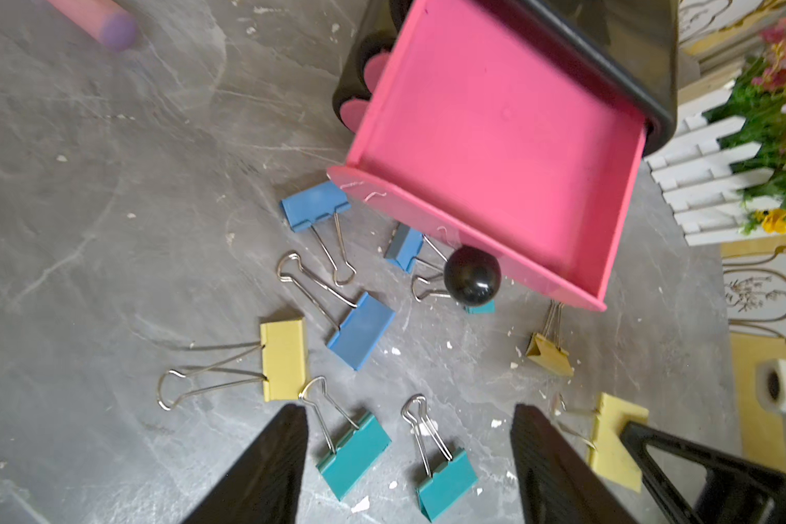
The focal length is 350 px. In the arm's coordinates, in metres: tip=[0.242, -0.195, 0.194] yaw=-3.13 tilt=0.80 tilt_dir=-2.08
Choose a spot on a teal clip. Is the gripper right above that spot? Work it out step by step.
Teal clip: pixel (351, 456)
Spot straight below the gripper: (295, 352)
Error right in the image ≈ 0.045 m
Error up in the image ≈ -0.072 m
Image right, in the arm's axes = (cos(yaw), sin(yaw)) = (cos(-3.13), sin(-3.13)) = (-1.000, -0.012)
Image up, in the arm's axes = (-sin(yaw), cos(yaw)) = (0.012, -1.000)
Move = error right × image right + error up × image up = 0.045 × (-1.000, -0.012) + (-0.072) × (0.012, -1.000) = (-0.046, 0.071) m
New position = tip + move = (0.242, -0.195) + (-0.046, 0.071) = (0.196, -0.124) m
Distance to move = √((-0.046)² + 0.071²) = 0.085 m
Lined up (within 0.02 m)? 0.085 ≥ 0.02, so no
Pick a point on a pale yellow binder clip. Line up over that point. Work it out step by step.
Pale yellow binder clip: pixel (610, 461)
Spot straight below the gripper: (295, 352)
Error right in the image ≈ 0.202 m
Error up in the image ≈ -0.070 m
Image right, in the arm's axes = (cos(yaw), sin(yaw)) = (cos(-3.13), sin(-3.13)) = (-1.000, -0.012)
Image up, in the arm's axes = (-sin(yaw), cos(yaw)) = (0.012, -1.000)
Move = error right × image right + error up × image up = 0.202 × (-1.000, -0.012) + (-0.070) × (0.012, -1.000) = (-0.203, 0.068) m
New position = tip + move = (0.242, -0.195) + (-0.203, 0.068) = (0.039, -0.127) m
Distance to move = √((-0.203)² + 0.068²) = 0.214 m
Lined up before the move (within 0.02 m)? 0.214 ≥ 0.02, so no
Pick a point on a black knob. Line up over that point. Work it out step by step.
Black knob: pixel (472, 271)
Spot straight below the gripper: (295, 352)
Error right in the image ≈ 0.066 m
Error up in the image ≈ 0.046 m
Image right, in the arm's axes = (cos(yaw), sin(yaw)) = (cos(-3.13), sin(-3.13)) = (-1.000, -0.012)
Image up, in the arm's axes = (-sin(yaw), cos(yaw)) = (0.012, -1.000)
Move = error right × image right + error up × image up = 0.066 × (-1.000, -0.012) + 0.046 × (0.012, -1.000) = (-0.065, -0.047) m
New position = tip + move = (0.242, -0.195) + (-0.065, -0.047) = (0.177, -0.242) m
Distance to move = √((-0.065)² + (-0.047)²) = 0.080 m
Lined up before the move (within 0.02 m)? 0.080 ≥ 0.02, so no
